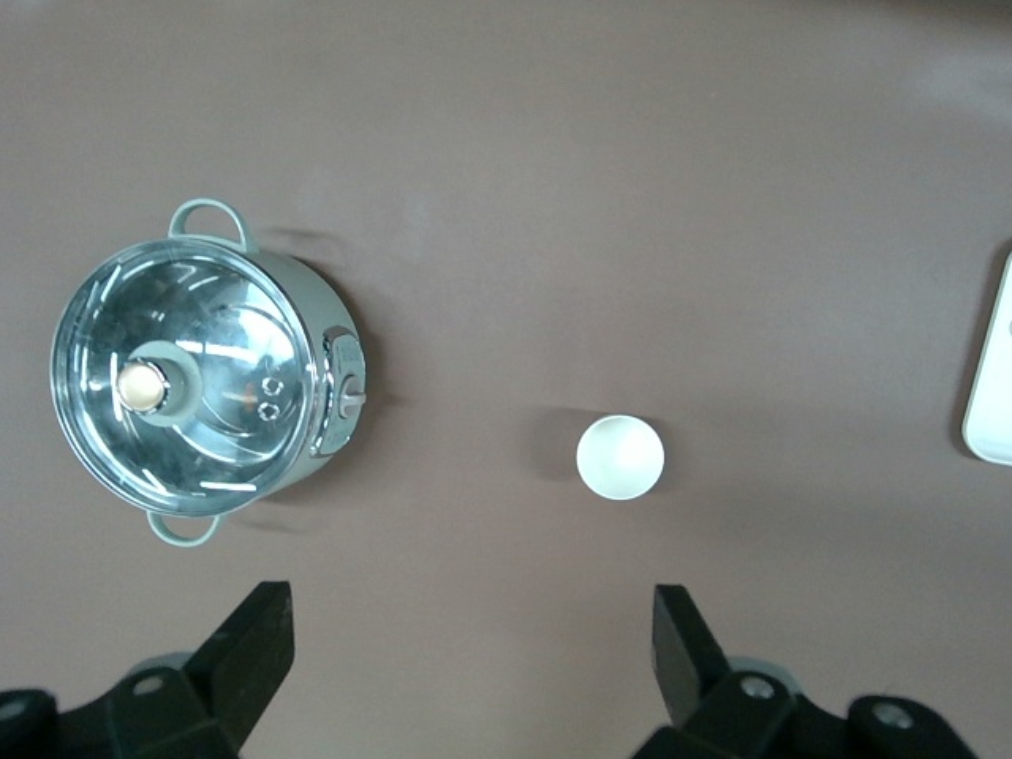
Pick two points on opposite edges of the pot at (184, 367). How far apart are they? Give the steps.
Physical size ~ 26.6 cm
Opposite edges: (81, 461), (324, 282)
Size in pixels = sqrt((324 - 81)**2 + (461 - 282)**2) = 302 px
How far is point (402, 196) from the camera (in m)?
0.628
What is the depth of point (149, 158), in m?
0.648
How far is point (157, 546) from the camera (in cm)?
69.0
